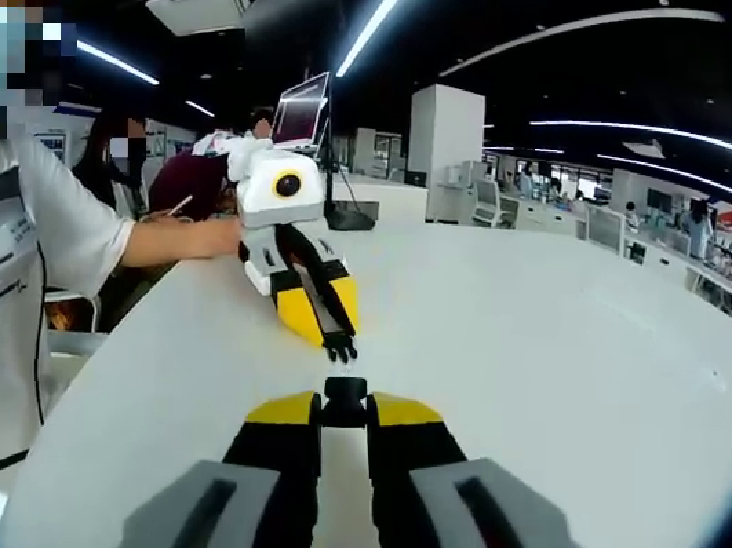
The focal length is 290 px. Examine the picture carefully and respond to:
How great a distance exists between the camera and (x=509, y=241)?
65.8 cm

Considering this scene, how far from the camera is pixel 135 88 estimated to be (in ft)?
10.066

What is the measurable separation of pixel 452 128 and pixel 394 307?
5086mm

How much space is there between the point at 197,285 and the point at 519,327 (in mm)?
345

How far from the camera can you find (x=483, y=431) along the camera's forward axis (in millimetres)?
144

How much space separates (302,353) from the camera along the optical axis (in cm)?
20.1

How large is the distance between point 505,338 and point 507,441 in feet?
0.425

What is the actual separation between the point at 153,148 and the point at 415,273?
676.0 cm

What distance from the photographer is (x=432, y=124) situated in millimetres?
4433

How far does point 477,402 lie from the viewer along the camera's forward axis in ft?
0.553

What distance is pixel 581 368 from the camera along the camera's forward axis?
20.4cm

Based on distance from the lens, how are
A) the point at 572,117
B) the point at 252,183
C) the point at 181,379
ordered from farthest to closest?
the point at 572,117, the point at 252,183, the point at 181,379

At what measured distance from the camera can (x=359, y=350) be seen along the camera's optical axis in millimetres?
214

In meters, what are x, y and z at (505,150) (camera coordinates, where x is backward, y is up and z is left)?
(-5.313, 2.603, -3.013)

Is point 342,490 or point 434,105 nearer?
point 342,490

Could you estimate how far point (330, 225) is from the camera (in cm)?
57.2

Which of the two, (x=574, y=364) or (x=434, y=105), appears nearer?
(x=574, y=364)

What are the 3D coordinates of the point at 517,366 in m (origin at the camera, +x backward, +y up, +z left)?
(-0.207, -0.076, -0.125)

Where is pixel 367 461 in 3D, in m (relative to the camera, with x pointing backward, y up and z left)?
(-0.123, -0.093, -0.002)

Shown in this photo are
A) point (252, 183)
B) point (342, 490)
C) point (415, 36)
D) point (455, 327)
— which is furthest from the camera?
point (415, 36)

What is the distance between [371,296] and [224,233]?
0.709 ft

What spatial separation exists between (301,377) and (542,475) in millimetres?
162

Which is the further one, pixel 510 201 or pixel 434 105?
pixel 434 105
